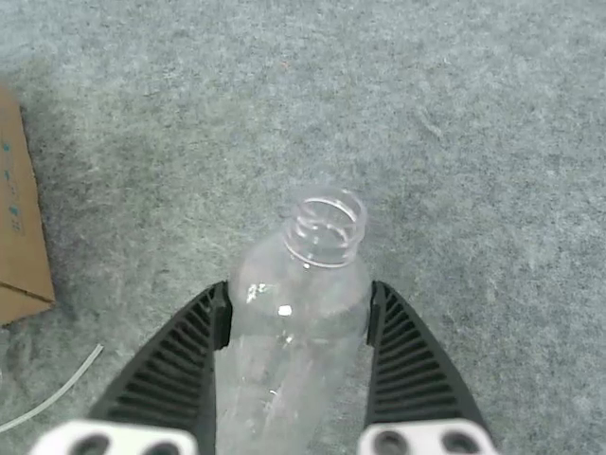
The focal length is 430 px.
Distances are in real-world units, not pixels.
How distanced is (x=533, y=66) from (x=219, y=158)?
0.230 m

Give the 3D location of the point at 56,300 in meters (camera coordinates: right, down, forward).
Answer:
(-0.147, 0.042, 0.247)

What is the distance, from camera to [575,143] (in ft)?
0.915

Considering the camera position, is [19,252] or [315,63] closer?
[19,252]

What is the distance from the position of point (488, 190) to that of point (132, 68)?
0.261 metres

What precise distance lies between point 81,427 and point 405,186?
0.227m

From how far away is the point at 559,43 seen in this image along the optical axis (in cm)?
31.4

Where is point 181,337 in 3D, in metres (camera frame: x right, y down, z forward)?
(-0.033, 0.027, 0.107)

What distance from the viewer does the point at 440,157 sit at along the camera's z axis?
277 mm

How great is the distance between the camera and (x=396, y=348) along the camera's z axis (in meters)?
0.106

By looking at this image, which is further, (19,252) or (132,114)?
(132,114)

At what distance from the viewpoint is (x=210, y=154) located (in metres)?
0.281

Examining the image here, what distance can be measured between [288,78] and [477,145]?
138 mm

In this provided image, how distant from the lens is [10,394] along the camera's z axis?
22.9cm

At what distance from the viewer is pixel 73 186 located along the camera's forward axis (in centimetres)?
27.5

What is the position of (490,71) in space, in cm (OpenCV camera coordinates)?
(12.6, -11.1, 30.3)

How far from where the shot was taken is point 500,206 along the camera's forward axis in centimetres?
26.3

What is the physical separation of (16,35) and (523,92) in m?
0.380

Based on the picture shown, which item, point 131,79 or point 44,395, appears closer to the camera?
point 44,395

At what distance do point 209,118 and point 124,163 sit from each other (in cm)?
6.3

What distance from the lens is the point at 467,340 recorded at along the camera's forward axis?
0.765 ft
